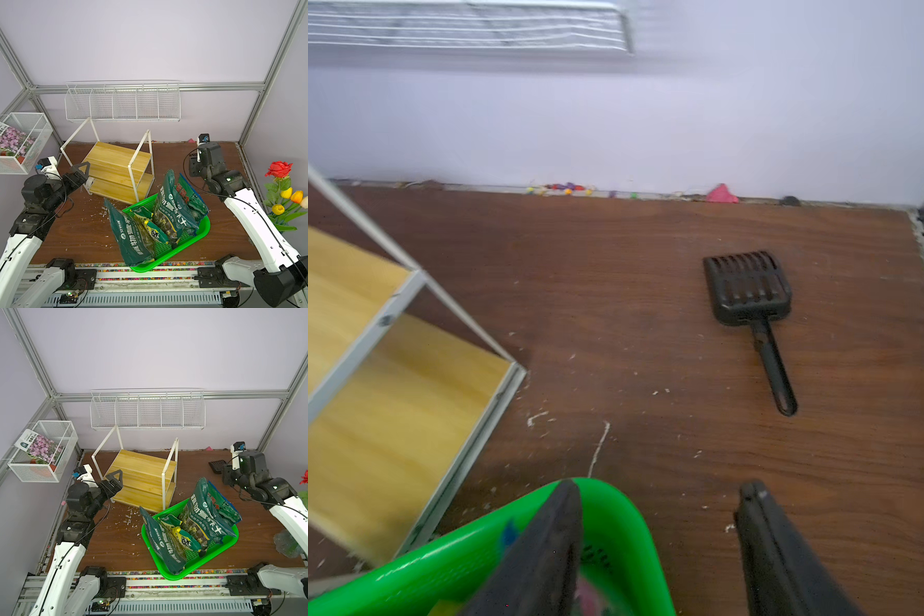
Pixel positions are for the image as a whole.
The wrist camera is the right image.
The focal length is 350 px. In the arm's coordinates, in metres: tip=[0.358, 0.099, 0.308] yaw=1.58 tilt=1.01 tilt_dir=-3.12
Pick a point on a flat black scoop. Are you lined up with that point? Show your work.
Flat black scoop: at (748, 289)
Where the gripper would land, going straight down: (662, 523)
Error right in the picture ≈ 0.109 m
Error up in the picture ≈ 0.238 m
Picture right, in the arm's axes = (cos(yaw), sin(yaw)) = (cos(1.58), sin(1.58)) = (-0.009, 1.000)
Picture up, in the arm's axes = (-sin(yaw), cos(yaw)) = (-1.000, -0.009)
Move = error right · picture right + error up · picture up = 0.109 · (-0.009, 1.000) + 0.238 · (-1.000, -0.009) = (-0.239, 0.107) m
New position = tip + move = (0.358, 0.099) + (-0.239, 0.107) = (0.119, 0.206) m
Length of the move = √((-0.239)² + 0.107²) = 0.262 m
Lined up (within 0.02 m)? 0.262 ≥ 0.02, so no
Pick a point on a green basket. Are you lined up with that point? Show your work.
Green basket: at (479, 549)
Where the gripper would land, going straight down: (662, 523)
Error right in the picture ≈ -0.145 m
Error up in the picture ≈ -0.020 m
Picture right, in the arm's axes = (cos(yaw), sin(yaw)) = (cos(1.58), sin(1.58)) = (-0.009, 1.000)
Picture up, in the arm's axes = (-sin(yaw), cos(yaw)) = (-1.000, -0.009)
Move = error right · picture right + error up · picture up = -0.145 · (-0.009, 1.000) + (-0.020) · (-1.000, -0.009) = (0.021, -0.145) m
New position = tip + move = (0.358, 0.099) + (0.021, -0.145) = (0.379, -0.046) m
Length of the move = √(0.021² + (-0.145)²) = 0.147 m
Lined up (within 0.02 m)? 0.147 ≥ 0.02, so no
